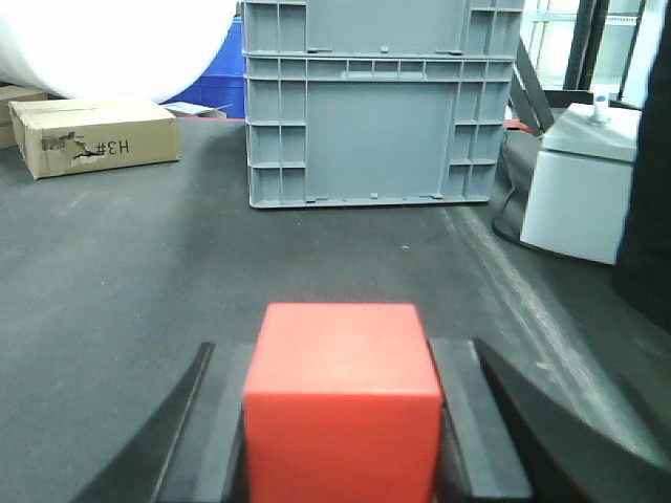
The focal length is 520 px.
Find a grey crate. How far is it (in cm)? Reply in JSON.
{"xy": [372, 105], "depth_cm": 76.4}
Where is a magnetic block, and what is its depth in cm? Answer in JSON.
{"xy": [343, 402], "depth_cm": 8.8}
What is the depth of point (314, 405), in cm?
8.8
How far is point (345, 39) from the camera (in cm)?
72.1
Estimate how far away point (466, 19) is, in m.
0.730
